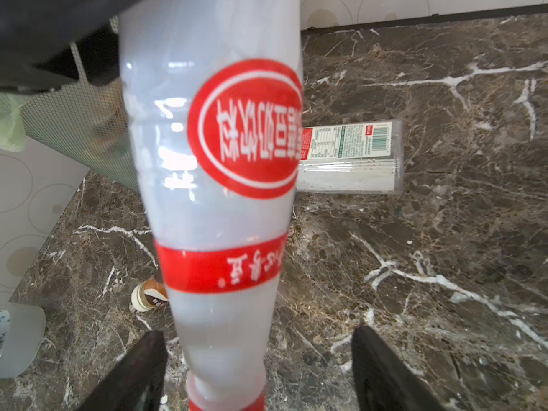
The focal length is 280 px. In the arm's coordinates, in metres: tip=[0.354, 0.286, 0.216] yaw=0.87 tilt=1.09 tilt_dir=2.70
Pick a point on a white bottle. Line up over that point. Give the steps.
White bottle: pixel (218, 204)
Going straight down, the gripper lands at: (258, 343)
Offset right in the image ≈ 0.009 m (measured parallel to the ground, though from here the point appears left of the landing spot)
Offset up in the image ≈ 0.026 m
Image right, in the arm's axes = (cos(yaw), sin(yaw)) = (cos(0.87), sin(0.87)) = (0.645, 0.764)
Image up, in the arm's axes = (-sin(yaw), cos(yaw)) = (-0.764, 0.645)
Move = offset right · image right + offset up · image up = 0.009 · (0.645, 0.764) + 0.026 · (-0.764, 0.645) = (-0.014, 0.024) m
Target = tip + move = (0.354, 0.286) + (-0.014, 0.024) = (0.340, 0.310) m
Length of the move = √((-0.014)² + 0.024²) = 0.028 m
Lined up before the move (within 0.02 m)? 0.028 ≥ 0.02, so no
